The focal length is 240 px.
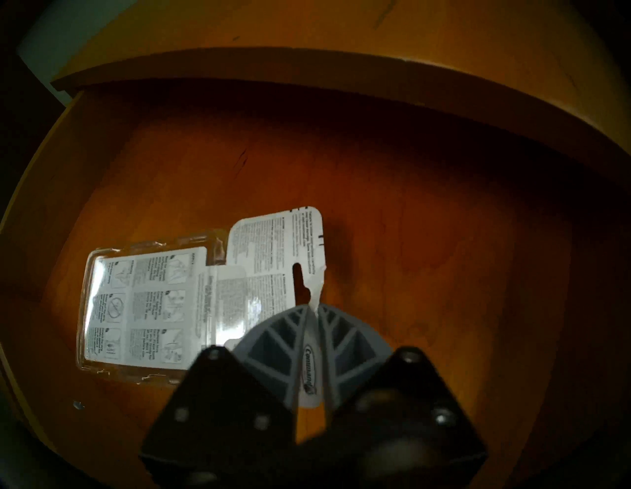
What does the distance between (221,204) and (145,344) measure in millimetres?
110

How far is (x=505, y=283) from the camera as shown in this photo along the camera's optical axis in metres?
0.130

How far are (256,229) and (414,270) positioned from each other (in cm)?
9.8

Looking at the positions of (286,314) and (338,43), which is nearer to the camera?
(338,43)

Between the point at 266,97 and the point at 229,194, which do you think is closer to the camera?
the point at 229,194

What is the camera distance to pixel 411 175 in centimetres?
16.5

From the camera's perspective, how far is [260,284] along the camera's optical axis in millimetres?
126

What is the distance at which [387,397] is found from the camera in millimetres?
55

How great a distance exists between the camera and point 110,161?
229 mm

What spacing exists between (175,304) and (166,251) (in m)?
0.035

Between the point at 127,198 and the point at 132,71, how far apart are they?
0.407 feet

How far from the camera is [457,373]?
0.119 meters

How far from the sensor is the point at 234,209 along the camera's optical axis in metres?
0.181

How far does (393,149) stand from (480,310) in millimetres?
124

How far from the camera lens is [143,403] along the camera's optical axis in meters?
0.139

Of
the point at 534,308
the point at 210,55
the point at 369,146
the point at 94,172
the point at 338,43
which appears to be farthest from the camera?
the point at 94,172

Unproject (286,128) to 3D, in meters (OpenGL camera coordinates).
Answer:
(-0.022, 0.098, -0.201)

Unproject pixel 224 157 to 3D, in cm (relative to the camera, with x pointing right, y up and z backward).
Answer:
(-7.5, 7.3, -20.2)

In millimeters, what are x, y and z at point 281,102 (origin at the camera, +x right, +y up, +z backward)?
(-27, 130, -213)

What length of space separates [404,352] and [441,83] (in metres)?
0.087

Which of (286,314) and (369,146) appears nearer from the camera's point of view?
(286,314)

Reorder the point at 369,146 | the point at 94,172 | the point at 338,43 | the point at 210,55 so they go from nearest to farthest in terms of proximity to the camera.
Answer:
the point at 338,43, the point at 210,55, the point at 369,146, the point at 94,172

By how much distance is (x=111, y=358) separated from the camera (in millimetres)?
124
